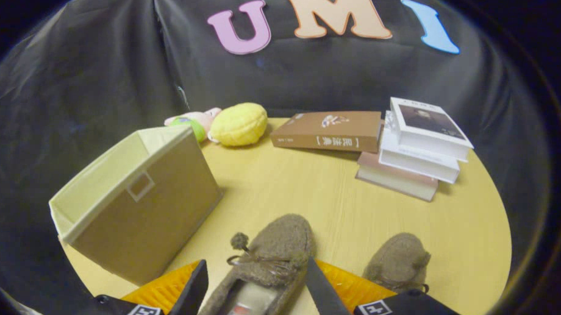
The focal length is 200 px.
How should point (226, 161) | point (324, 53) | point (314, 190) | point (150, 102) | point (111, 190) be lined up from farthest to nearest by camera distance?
point (150, 102)
point (324, 53)
point (226, 161)
point (314, 190)
point (111, 190)

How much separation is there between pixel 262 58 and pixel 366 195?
75.5 centimetres

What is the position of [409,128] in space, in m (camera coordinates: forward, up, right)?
(0.343, 0.077, 0.261)

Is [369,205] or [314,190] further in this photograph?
[314,190]

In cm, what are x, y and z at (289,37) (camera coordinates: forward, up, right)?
(67.1, 56.4, 5.4)

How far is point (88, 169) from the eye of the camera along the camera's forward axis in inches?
10.27

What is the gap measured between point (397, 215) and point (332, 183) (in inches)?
5.84

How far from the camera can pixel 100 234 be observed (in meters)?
0.148

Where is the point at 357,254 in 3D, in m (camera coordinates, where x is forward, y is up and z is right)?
(0.247, -0.159, 0.120)

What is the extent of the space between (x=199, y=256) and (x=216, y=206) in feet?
0.426

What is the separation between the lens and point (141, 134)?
1.233 feet

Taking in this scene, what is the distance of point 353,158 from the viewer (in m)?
0.453

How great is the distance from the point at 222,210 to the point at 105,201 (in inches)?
9.22

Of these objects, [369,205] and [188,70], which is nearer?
[369,205]

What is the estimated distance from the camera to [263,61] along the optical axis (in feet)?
2.575

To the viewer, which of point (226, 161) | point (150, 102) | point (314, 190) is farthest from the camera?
point (150, 102)

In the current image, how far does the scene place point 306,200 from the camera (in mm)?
363

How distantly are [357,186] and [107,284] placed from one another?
0.565m

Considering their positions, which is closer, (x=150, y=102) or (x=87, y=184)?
(x=87, y=184)

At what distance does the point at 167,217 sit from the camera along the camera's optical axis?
26.2 cm

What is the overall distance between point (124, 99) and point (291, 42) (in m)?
0.763

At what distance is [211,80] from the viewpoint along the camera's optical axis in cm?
91.2

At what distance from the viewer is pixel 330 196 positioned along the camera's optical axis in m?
0.360
